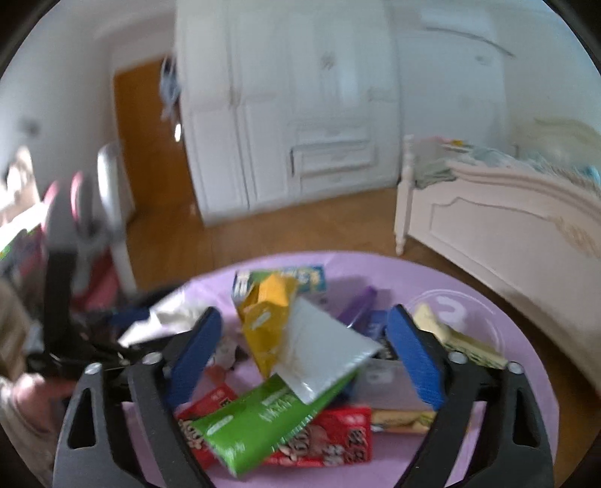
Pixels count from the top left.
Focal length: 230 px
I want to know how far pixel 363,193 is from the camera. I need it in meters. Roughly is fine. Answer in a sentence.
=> Pixel 363,193 has a depth from the camera of 2.3 meters.
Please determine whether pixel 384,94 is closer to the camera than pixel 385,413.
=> No
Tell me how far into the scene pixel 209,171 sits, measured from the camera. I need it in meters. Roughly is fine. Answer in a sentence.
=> In this image, the depth of pixel 209,171 is roughly 1.8 meters.
